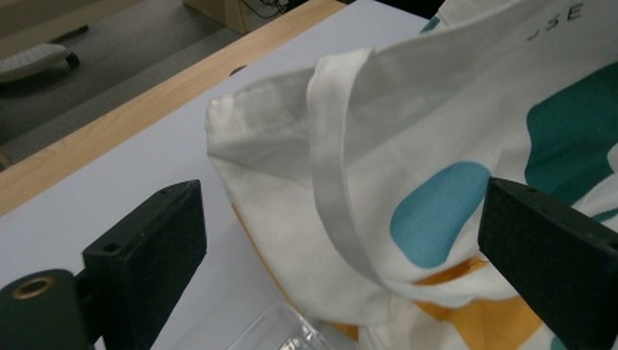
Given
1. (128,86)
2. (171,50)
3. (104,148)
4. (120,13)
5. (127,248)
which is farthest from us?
(120,13)

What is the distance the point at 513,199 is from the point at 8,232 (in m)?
0.41

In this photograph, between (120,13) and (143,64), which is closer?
(143,64)

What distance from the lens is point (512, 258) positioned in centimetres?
8.0

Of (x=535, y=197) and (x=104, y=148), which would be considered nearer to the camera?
(x=535, y=197)

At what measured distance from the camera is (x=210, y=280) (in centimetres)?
26.0

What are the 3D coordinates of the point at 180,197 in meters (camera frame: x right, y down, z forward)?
(-0.033, 0.006, 0.080)

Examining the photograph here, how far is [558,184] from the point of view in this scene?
8.13 inches

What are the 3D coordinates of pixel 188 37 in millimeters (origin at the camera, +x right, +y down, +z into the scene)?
(-627, -718, 1635)

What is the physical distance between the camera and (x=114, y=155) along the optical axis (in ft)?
1.15

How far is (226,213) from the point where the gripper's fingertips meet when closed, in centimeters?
20.5

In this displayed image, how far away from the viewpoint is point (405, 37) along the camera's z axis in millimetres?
455

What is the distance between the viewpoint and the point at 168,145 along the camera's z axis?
35.5 centimetres

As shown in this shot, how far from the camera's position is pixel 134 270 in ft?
0.20

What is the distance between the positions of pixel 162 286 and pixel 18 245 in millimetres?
324

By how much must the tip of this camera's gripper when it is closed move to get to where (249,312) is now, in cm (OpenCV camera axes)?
(-5.5, 9.8, 12.9)

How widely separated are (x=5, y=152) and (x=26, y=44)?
0.45 metres

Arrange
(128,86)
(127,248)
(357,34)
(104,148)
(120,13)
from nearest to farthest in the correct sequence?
(127,248) → (104,148) → (357,34) → (128,86) → (120,13)

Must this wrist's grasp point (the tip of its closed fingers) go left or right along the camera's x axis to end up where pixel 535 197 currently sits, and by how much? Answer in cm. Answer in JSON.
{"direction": "right", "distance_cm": 4.6}

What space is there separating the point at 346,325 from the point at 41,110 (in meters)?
1.68

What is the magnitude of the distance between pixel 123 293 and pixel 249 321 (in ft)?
0.65

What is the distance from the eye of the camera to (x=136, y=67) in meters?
1.50

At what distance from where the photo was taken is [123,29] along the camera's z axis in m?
1.72

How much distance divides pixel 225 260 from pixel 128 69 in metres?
1.56

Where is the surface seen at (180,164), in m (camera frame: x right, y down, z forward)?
(-0.138, -0.012, 0.338)

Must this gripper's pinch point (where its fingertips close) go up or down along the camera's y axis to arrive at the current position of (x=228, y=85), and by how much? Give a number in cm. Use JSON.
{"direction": "up", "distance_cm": 12.5}

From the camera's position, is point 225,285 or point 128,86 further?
point 128,86
